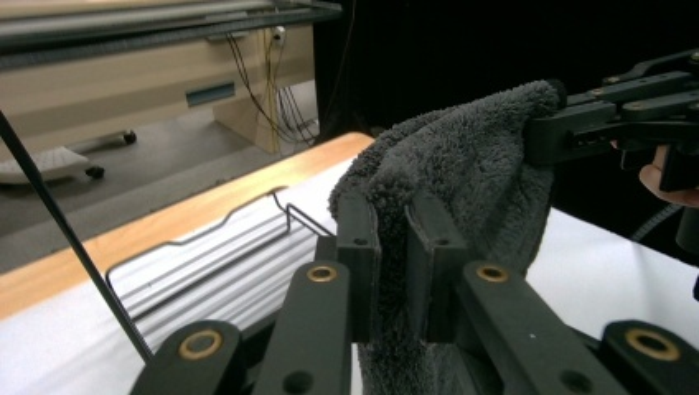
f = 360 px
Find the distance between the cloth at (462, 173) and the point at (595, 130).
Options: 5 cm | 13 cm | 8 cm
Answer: 8 cm
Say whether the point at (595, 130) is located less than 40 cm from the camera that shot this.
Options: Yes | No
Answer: Yes
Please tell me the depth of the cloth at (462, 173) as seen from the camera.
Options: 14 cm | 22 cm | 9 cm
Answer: 14 cm
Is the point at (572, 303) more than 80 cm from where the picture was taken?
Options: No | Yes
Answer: No
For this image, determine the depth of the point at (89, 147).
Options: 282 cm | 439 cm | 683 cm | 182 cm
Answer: 182 cm
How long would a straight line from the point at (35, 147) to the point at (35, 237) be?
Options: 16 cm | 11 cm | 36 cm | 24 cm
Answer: 36 cm
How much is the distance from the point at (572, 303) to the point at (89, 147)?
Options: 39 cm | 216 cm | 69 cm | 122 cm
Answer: 216 cm
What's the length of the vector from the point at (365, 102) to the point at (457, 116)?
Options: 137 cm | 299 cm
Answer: 137 cm
